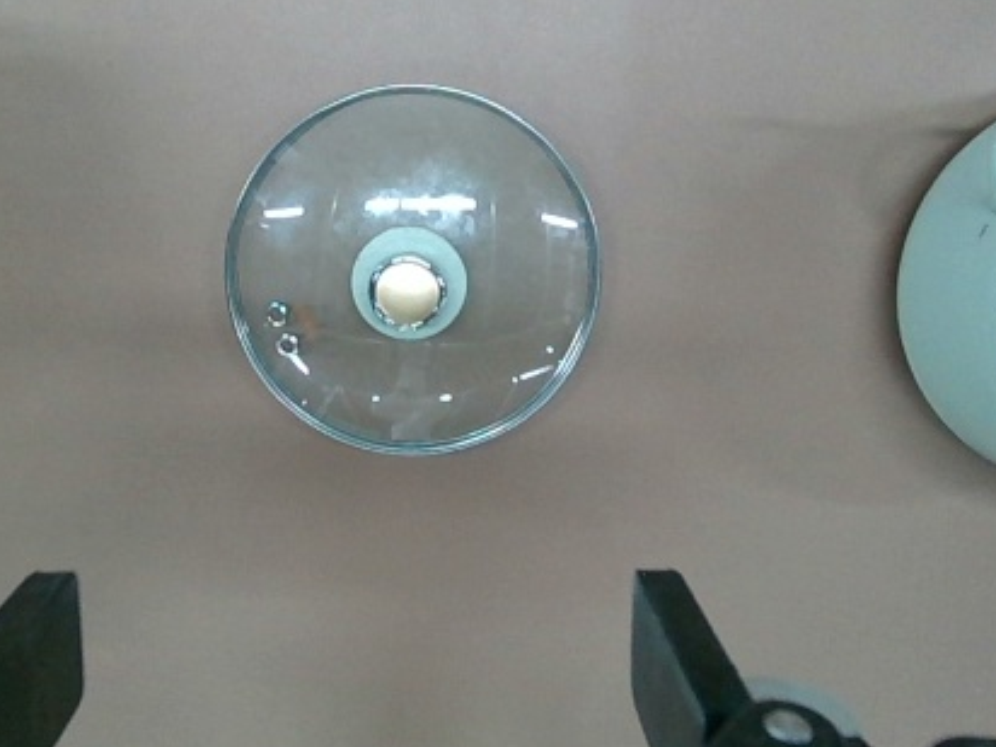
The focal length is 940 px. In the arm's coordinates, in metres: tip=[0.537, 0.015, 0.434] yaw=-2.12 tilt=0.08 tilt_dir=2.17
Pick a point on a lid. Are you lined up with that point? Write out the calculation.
Lid: pixel (414, 240)
Where the gripper would land: (424, 226)
Offset right in the image ≈ -0.007 m
Offset up in the image ≈ -0.006 m
Image right, in the arm's axes = (cos(yaw), sin(yaw)) = (cos(-2.12), sin(-2.12)) = (-0.522, -0.853)
Image up, in the arm's axes = (-sin(yaw), cos(yaw)) = (0.853, -0.522)
Move = offset right · image right + offset up · image up = -0.007 · (-0.522, -0.853) + (-0.006) · (0.853, -0.522) = (-0.001, 0.009) m
New position = tip + move = (0.537, 0.015) + (-0.001, 0.009) = (0.536, 0.024) m
Distance to move = √((-0.001)² + 0.009²) = 0.009 m
Lined up (within 0.02 m)? 0.009 < 0.02, so yes
